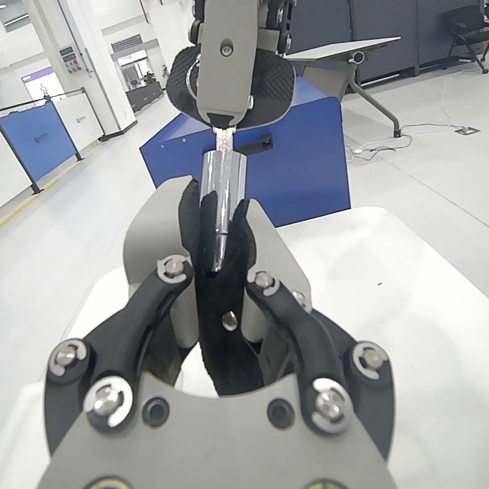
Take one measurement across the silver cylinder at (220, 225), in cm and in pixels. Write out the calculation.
Actual size: about 5.0 cm
Endpoints: (218, 271), (224, 150)
Apparent size = sqrt((224 - 218)^2 + (271 - 150)^2) = 121 px
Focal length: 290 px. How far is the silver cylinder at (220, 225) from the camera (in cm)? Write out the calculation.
Distance from the camera = focal length * actual size / apparent size = 290 * 5.0 / 121 = 12.0 cm
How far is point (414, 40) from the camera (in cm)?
351.0
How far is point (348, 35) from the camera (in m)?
3.537
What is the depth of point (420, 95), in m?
3.028
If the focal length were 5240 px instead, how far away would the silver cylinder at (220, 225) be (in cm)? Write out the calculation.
Distance from the camera = focal length * actual size / apparent size = 5240 * 5.0 / 121 = 216.5 cm
